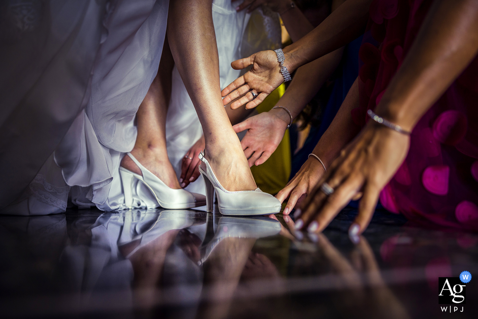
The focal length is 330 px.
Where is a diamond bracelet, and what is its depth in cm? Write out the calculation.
Location: (387, 123)
Edge pixels: (367, 112), (410, 134)
Span in pixels = sqrt((410 - 367)**2 + (134 - 112)**2) = 48 px
True span ~ 6.1 cm
Depth = focal length * true span / span in pixels = 330 * 6.1 / 48 = 41.9 cm
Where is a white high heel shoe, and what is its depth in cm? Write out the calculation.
Location: (157, 189)
Edge pixels: (119, 174), (202, 205)
Span in pixels = sqrt((202 - 119)**2 + (205 - 174)**2) = 89 px
True span ~ 22.6 cm
Depth = focal length * true span / span in pixels = 330 * 22.6 / 89 = 83.8 cm
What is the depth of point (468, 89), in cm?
53.1
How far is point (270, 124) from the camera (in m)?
0.887
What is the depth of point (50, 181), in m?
0.738
